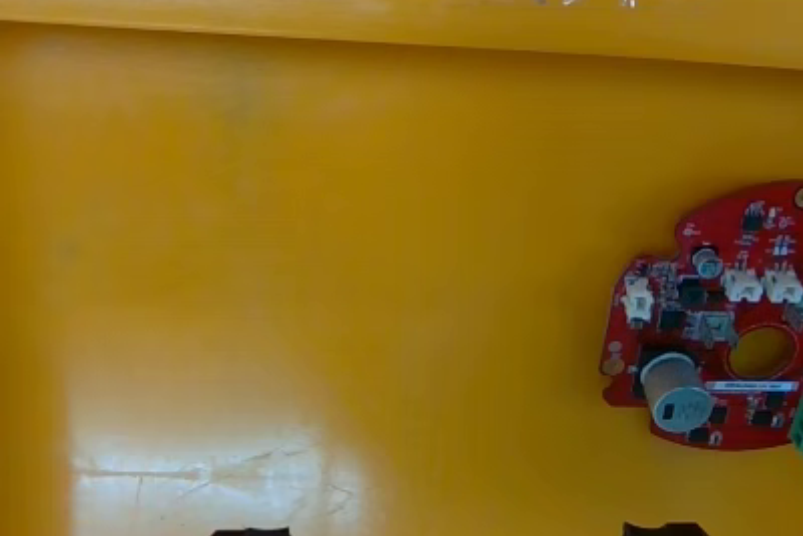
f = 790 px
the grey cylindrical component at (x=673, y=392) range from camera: 20.6 centimeters
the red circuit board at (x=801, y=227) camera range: 20.6 centimeters
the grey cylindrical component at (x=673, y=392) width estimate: 1.5 centimeters
